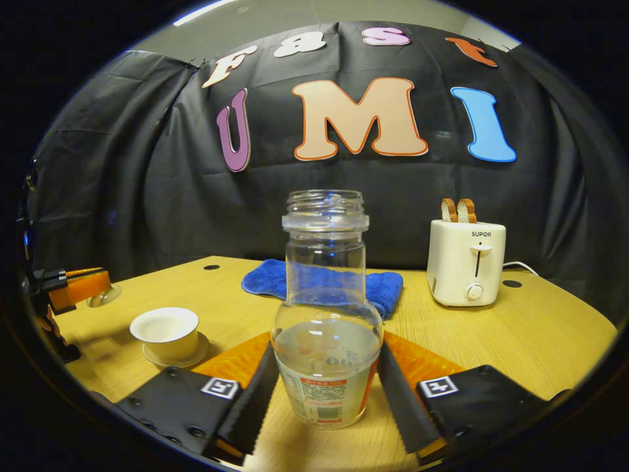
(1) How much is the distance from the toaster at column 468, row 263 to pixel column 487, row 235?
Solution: Roughly 6.3 cm.
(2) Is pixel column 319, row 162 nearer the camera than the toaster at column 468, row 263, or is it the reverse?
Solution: The toaster at column 468, row 263.
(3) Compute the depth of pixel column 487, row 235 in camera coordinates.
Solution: Roughly 25.3 cm.
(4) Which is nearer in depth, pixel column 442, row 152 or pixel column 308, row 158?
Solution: Pixel column 442, row 152.
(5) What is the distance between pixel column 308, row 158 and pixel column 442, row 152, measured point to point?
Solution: Roughly 38.2 cm.
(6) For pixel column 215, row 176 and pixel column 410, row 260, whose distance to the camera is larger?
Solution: Pixel column 215, row 176.
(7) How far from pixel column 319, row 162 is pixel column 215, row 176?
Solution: Roughly 41.9 cm.
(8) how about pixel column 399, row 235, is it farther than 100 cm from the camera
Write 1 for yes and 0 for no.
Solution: 0
